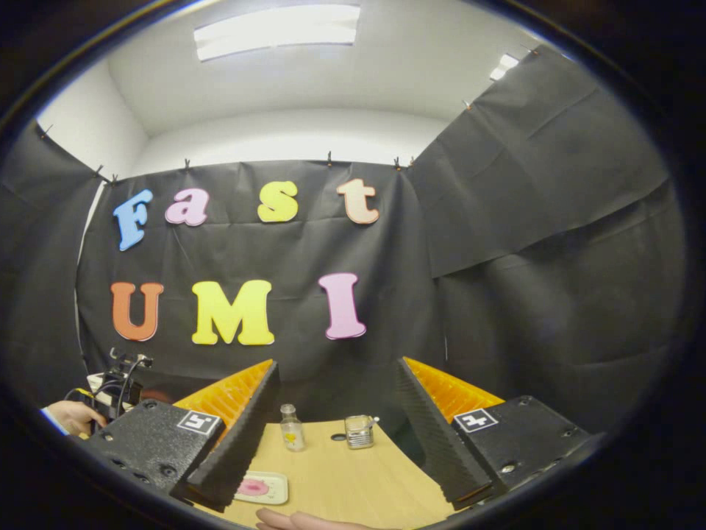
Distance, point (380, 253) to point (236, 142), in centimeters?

139.6

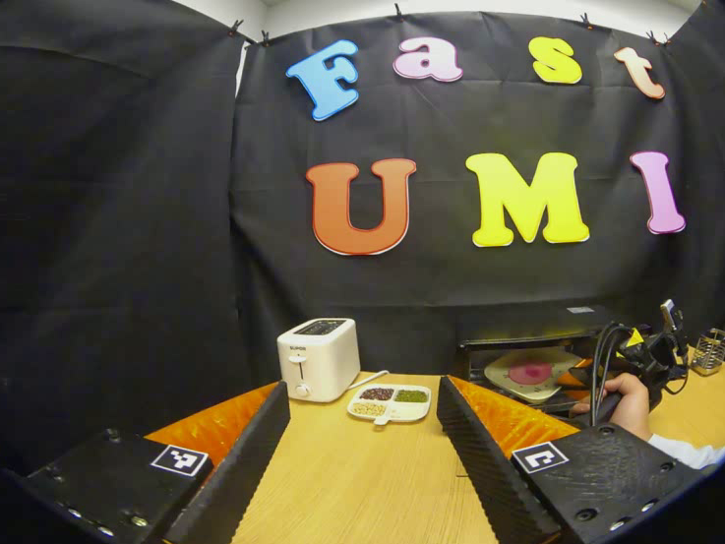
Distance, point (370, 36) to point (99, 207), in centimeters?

103.7

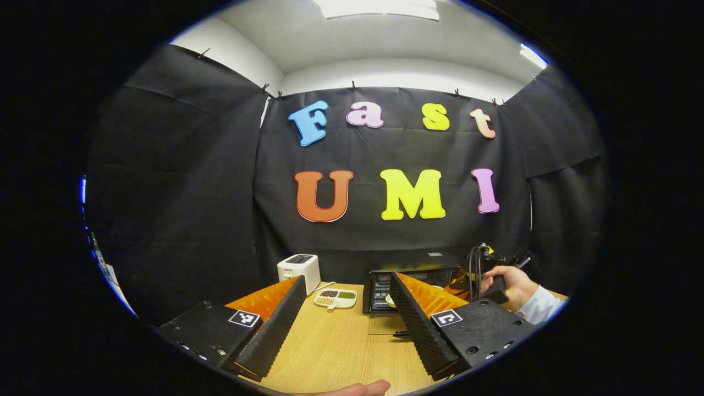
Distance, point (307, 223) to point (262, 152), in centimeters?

54.2

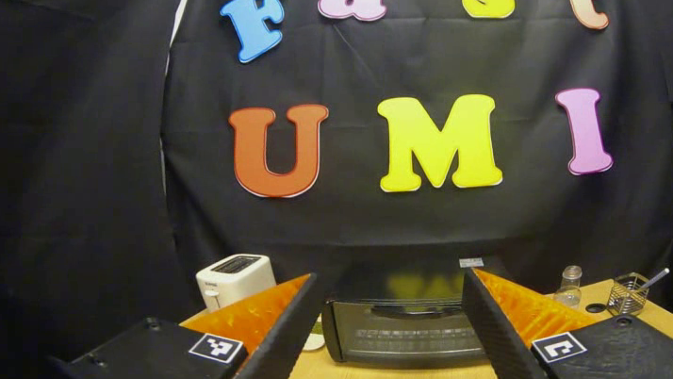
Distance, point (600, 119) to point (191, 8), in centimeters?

146.0

